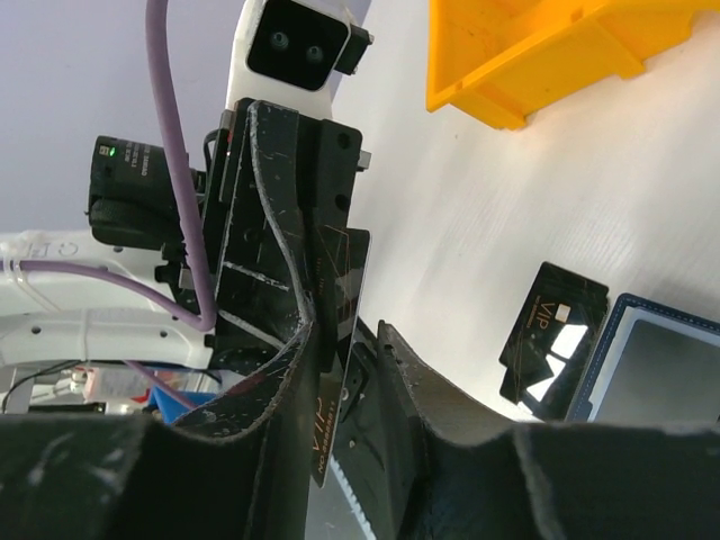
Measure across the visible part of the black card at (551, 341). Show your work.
True span ≈ 9.8 cm
Opposite edges: (525, 403), (579, 276)
Span in pixels = √((579 − 525)² + (403 − 276)²) = 138 px
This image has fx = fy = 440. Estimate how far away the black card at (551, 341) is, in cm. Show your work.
Distance = focal length × true span / span in pixels = 440 × 9.8 / 138 = 31.2 cm
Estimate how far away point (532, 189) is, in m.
0.345
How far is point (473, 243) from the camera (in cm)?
38.5
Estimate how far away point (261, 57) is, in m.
0.208
